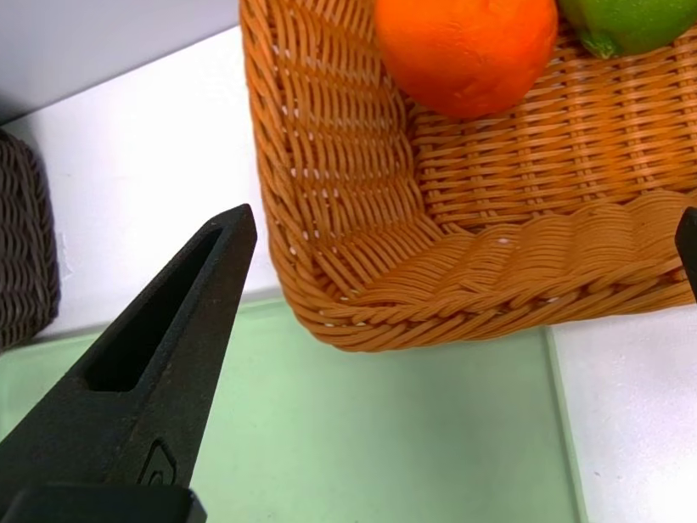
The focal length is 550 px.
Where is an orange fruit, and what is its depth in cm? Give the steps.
Position in the image: (466, 18)
Edge pixels: (376, 29), (557, 29)
Size in pixels = 557 - 376 = 181 px
Physical size ≈ 6.8 cm
Depth = focal length * physical size / size in pixels = 550 * 6.8 / 181 = 20.7 cm
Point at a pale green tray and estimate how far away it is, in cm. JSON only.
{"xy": [395, 444], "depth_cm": 27.5}
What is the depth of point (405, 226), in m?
0.250
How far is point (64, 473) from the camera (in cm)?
6.1
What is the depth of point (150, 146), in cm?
34.7
